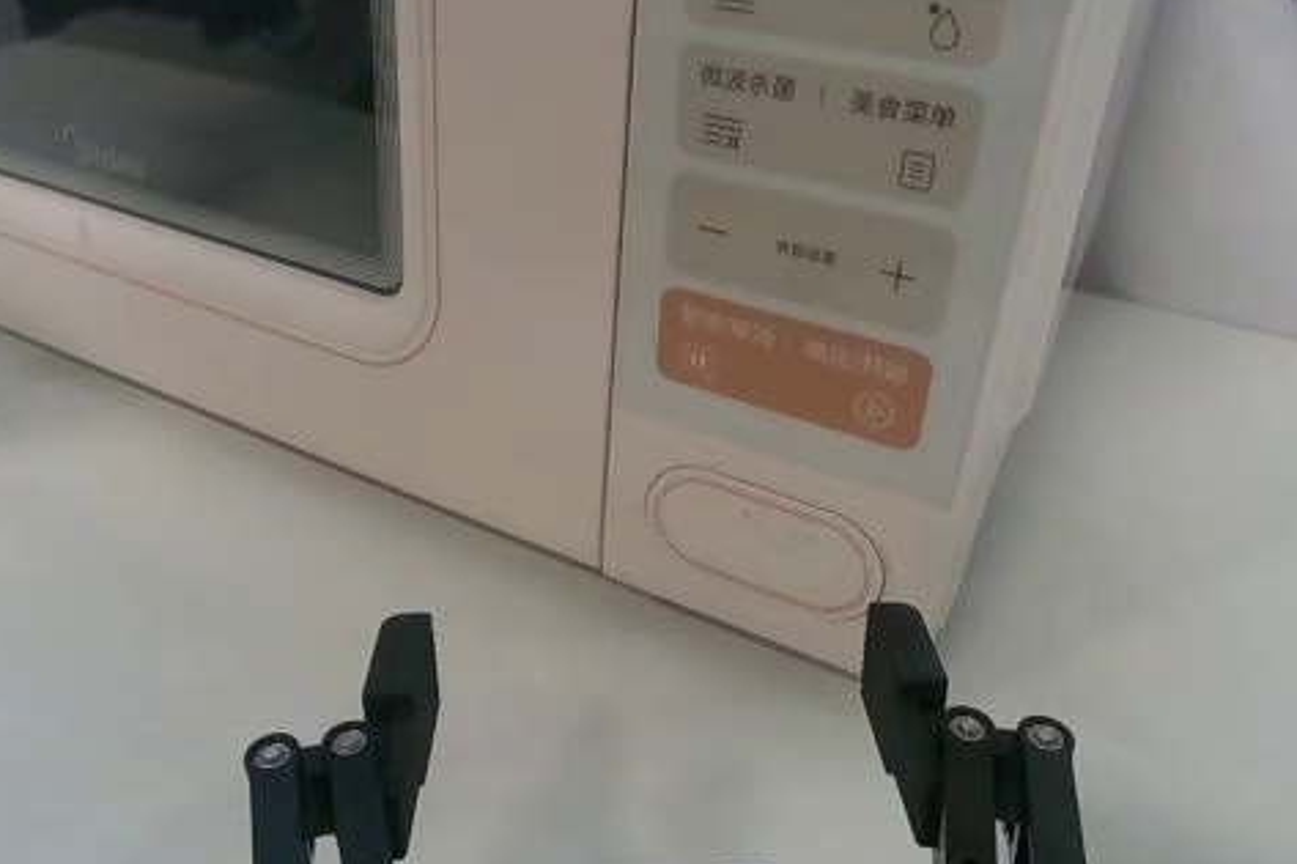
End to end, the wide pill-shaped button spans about 2.2 inches.
